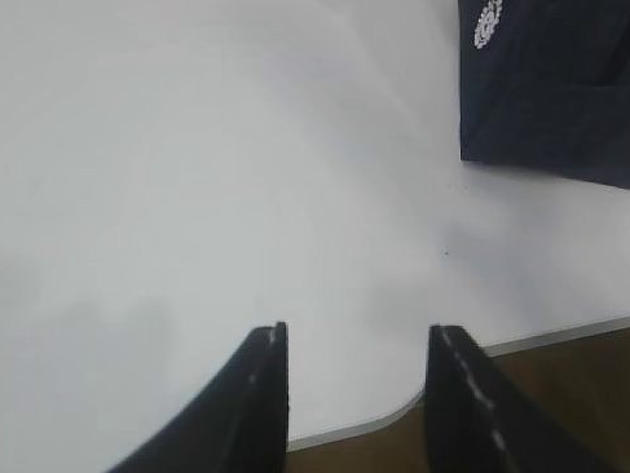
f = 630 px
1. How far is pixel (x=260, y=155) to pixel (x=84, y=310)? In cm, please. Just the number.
14
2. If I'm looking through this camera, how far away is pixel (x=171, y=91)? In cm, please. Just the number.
45
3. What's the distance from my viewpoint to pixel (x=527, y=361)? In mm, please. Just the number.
398
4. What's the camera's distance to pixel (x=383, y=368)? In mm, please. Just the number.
341
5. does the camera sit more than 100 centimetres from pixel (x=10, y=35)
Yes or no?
no
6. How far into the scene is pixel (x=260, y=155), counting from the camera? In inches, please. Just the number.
17
